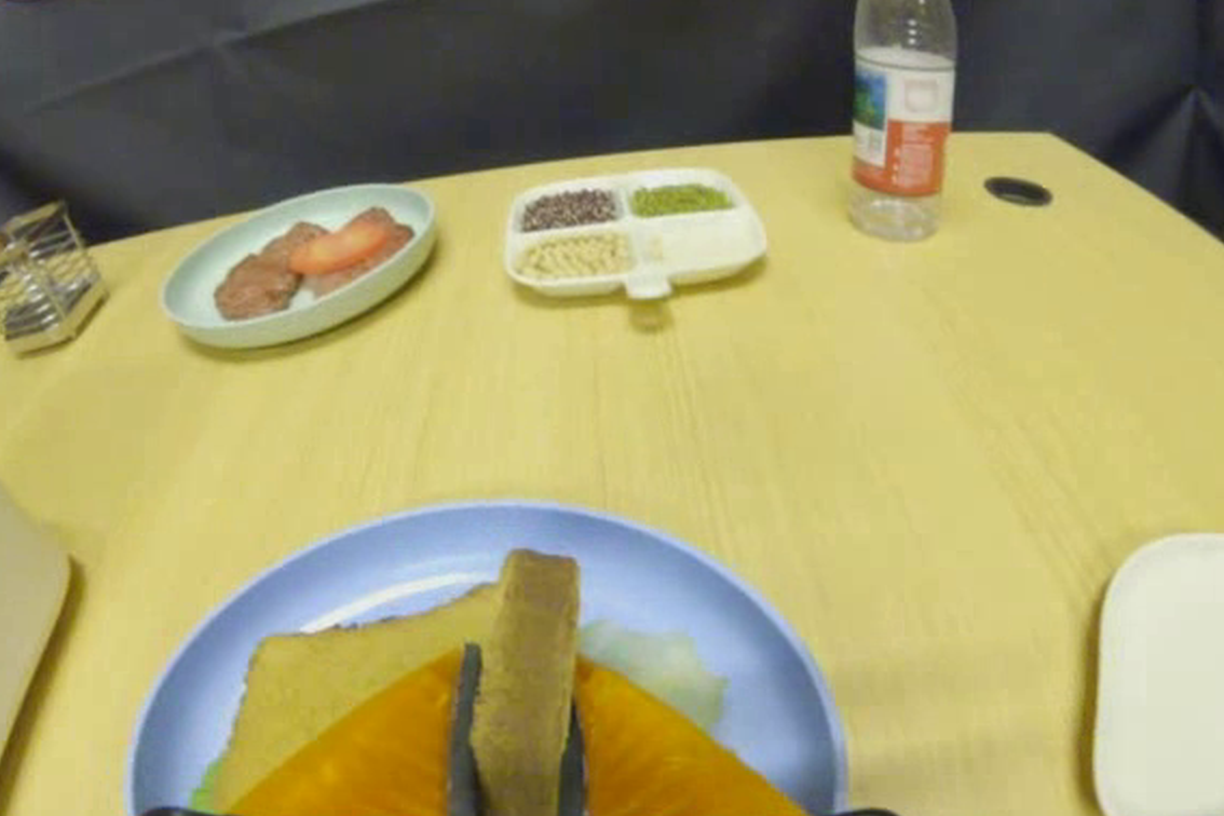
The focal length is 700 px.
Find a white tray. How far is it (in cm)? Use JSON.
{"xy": [691, 249], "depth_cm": 39.8}
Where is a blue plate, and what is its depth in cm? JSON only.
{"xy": [413, 555], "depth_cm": 22.5}
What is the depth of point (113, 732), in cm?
17.9
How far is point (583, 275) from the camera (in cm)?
38.9
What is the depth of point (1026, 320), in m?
0.311
